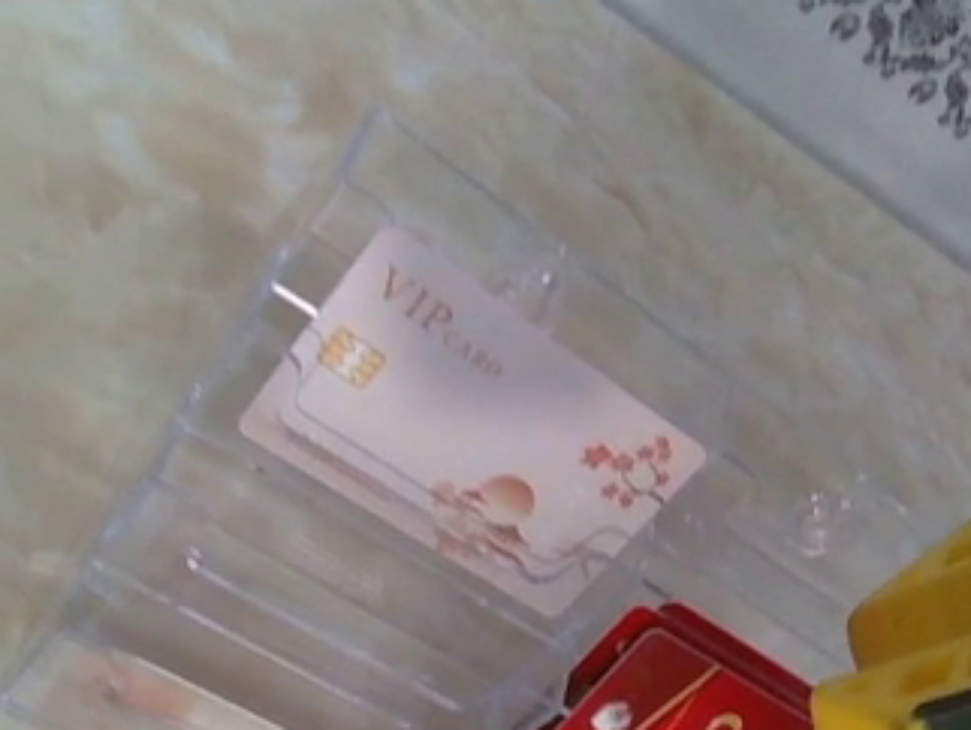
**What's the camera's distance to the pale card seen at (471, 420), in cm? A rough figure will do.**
25

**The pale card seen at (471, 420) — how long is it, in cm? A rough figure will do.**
8

